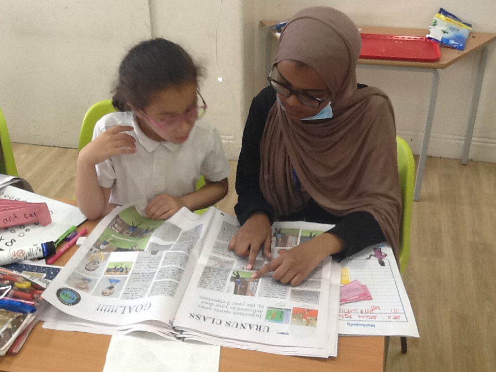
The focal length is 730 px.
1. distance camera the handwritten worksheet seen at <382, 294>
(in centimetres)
Its depth is about 135.5 centimetres.
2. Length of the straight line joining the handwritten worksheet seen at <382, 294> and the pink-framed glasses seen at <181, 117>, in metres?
They're about 0.572 metres apart.
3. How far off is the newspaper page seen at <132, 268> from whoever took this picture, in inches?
About 55.7 inches.
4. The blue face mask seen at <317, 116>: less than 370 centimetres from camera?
Yes
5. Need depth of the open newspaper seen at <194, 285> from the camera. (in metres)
Roughly 1.365 metres.
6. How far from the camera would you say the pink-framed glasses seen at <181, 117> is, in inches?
Roughly 62.2 inches.
